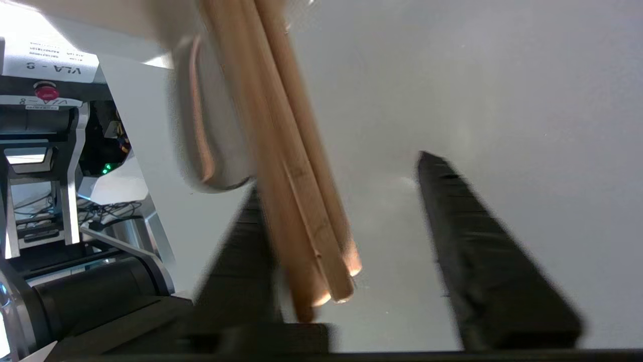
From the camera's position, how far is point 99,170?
0.78m
